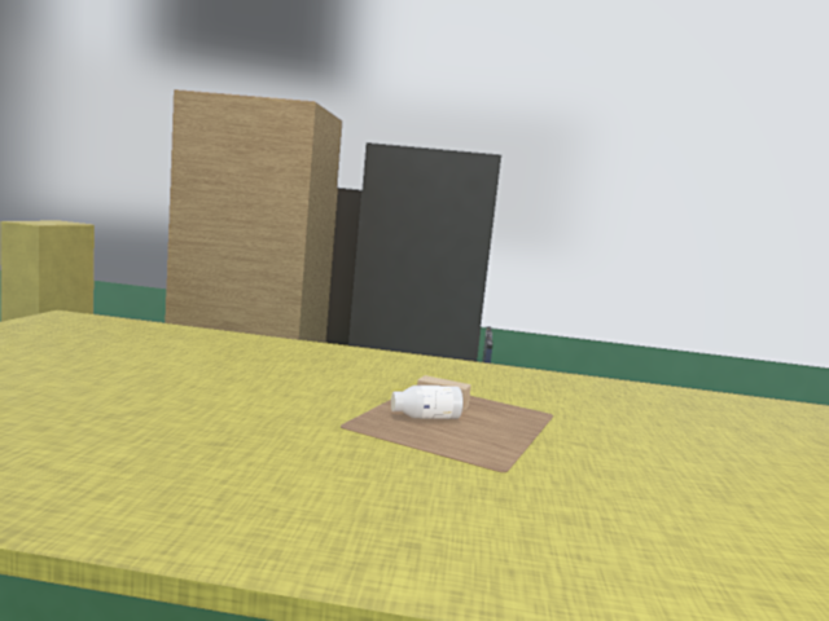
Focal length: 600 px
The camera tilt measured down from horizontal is 9 deg.
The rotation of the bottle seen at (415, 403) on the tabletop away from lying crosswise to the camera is 14 deg.
